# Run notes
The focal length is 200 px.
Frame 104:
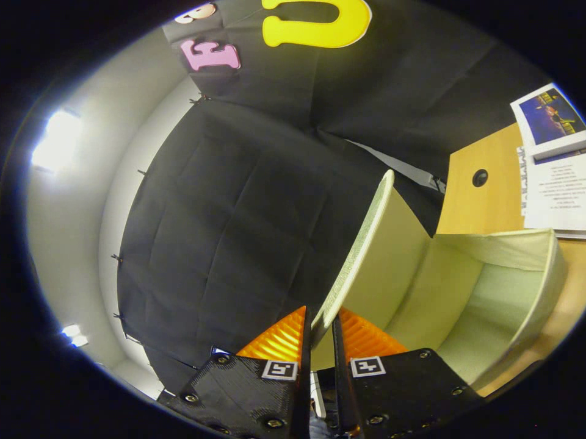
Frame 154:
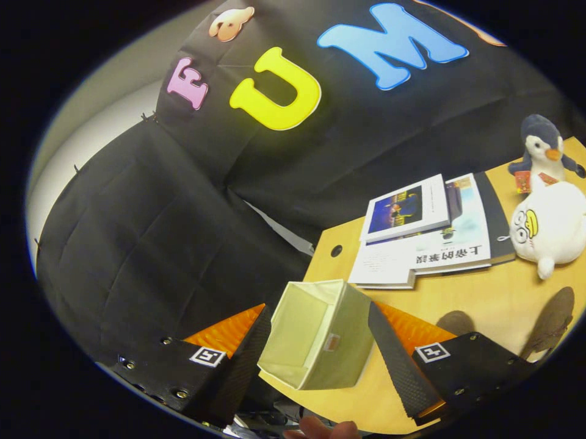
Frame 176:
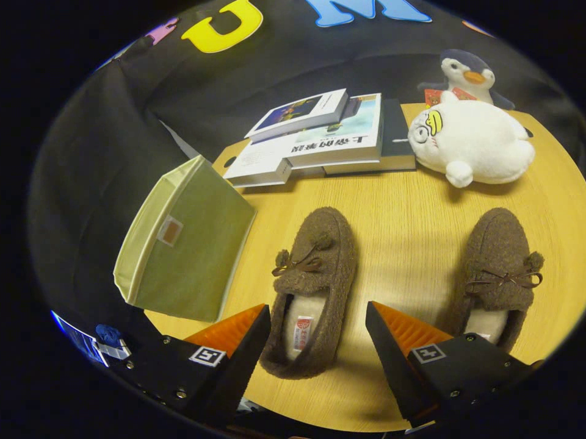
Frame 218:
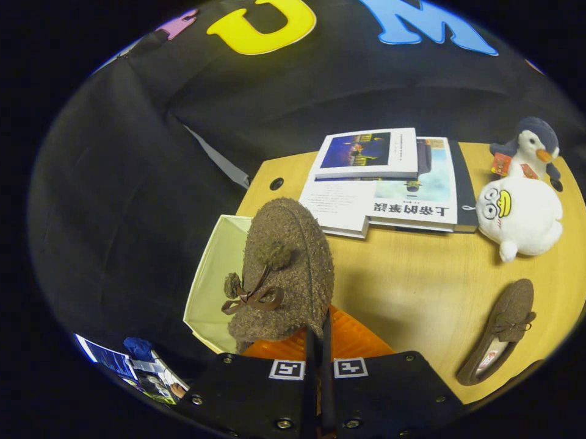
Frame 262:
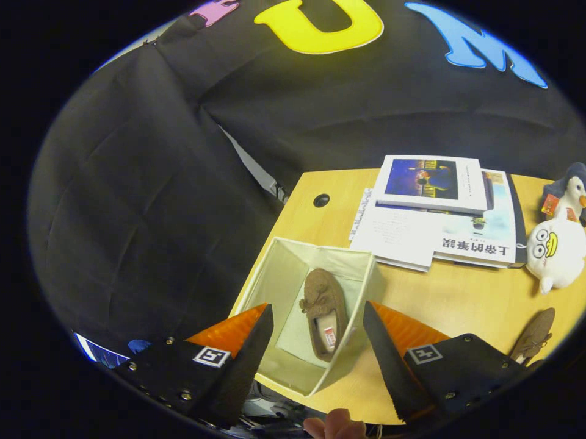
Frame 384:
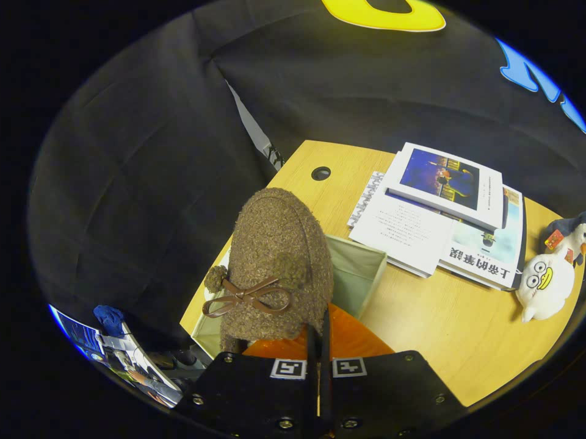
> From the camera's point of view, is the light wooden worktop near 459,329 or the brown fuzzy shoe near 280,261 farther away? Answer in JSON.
{"estimate": "light wooden worktop"}
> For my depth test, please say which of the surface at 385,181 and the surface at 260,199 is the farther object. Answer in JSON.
{"estimate": "surface at 385,181"}
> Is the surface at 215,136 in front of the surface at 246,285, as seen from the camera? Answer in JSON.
{"estimate": false}
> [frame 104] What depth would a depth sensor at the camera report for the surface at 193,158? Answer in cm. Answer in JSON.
{"estimate_cm": 98.3}
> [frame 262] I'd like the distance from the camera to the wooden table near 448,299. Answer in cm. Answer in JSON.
{"estimate_cm": 26.8}
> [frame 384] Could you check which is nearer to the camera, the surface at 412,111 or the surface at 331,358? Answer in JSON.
{"estimate": "surface at 331,358"}
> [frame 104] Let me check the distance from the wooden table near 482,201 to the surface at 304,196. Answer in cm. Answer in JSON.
{"estimate_cm": 69.4}
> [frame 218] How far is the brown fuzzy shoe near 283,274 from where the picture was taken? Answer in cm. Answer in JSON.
{"estimate_cm": 12.2}
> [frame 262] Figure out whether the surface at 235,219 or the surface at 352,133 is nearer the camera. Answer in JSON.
{"estimate": "surface at 352,133"}
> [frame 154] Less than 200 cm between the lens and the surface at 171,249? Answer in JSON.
{"estimate": true}
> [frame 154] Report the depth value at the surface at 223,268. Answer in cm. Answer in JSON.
{"estimate_cm": 98.0}
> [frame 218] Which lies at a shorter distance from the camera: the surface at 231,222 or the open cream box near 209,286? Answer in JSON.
{"estimate": "open cream box near 209,286"}
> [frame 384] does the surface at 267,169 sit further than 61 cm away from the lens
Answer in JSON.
{"estimate": true}
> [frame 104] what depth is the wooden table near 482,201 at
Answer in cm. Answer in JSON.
{"estimate_cm": 31.8}
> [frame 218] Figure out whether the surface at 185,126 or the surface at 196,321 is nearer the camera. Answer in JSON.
{"estimate": "surface at 196,321"}
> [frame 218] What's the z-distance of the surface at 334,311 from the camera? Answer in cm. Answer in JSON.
{"estimate_cm": 11.7}
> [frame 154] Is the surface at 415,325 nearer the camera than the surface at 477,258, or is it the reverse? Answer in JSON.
{"estimate": "surface at 415,325"}
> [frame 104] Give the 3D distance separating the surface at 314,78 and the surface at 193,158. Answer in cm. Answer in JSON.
{"estimate_cm": 78.6}
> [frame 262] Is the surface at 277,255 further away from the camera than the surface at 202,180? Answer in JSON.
{"estimate": false}
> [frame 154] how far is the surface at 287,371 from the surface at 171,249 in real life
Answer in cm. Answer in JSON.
{"estimate_cm": 84.2}
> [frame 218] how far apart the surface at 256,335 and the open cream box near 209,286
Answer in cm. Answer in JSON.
{"estimate_cm": 33.2}
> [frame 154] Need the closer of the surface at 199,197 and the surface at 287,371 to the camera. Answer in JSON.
{"estimate": "surface at 287,371"}
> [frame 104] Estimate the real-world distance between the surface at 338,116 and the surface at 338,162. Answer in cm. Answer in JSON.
{"estimate_cm": 24.7}
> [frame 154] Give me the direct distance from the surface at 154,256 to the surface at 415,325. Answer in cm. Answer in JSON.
{"estimate_cm": 108.2}
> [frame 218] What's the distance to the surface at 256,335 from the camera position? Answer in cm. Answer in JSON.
{"estimate_cm": 9.6}
